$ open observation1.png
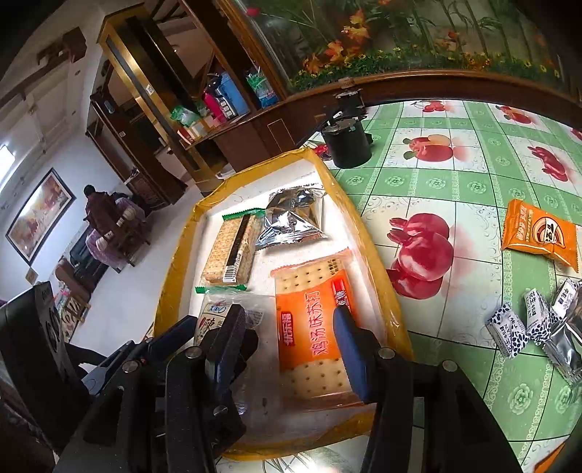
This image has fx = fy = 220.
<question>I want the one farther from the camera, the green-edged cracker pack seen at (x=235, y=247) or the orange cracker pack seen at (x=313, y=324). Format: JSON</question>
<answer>{"estimate": "green-edged cracker pack"}</answer>
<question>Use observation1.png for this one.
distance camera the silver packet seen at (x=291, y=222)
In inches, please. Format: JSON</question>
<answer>{"estimate_in": 8.0}</answer>
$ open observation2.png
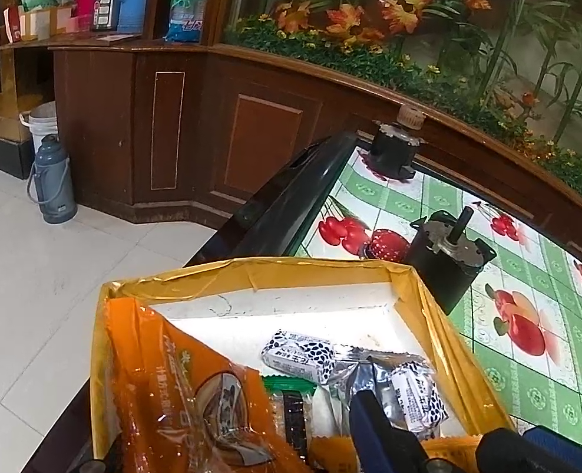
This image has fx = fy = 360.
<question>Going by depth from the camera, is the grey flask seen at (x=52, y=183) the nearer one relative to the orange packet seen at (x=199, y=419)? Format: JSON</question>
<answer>{"estimate": false}</answer>
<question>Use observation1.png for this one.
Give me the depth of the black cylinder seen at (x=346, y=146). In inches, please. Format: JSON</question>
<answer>{"estimate_in": 10.3}</answer>
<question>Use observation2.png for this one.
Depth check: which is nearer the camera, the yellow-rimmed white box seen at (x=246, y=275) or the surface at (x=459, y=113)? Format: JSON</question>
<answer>{"estimate": "yellow-rimmed white box seen at (x=246, y=275)"}</answer>
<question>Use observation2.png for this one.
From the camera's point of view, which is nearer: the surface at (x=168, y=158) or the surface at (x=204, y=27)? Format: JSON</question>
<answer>{"estimate": "surface at (x=204, y=27)"}</answer>
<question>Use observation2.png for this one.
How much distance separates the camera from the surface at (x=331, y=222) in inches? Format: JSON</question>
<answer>{"estimate_in": 12.7}</answer>
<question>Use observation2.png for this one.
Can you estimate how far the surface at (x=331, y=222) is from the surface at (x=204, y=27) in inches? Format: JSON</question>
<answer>{"estimate_in": 42.4}</answer>
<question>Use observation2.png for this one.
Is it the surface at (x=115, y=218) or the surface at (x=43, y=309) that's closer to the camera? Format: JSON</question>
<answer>{"estimate": "surface at (x=43, y=309)"}</answer>
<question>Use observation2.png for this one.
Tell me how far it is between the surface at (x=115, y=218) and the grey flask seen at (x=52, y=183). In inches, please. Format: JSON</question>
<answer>{"estimate_in": 12.9}</answer>
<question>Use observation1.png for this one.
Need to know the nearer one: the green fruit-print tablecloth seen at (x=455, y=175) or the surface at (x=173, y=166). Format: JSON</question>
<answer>{"estimate": "green fruit-print tablecloth seen at (x=455, y=175)"}</answer>
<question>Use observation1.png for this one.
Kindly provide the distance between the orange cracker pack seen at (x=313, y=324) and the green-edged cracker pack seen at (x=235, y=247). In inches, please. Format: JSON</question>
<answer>{"estimate_in": 4.9}</answer>
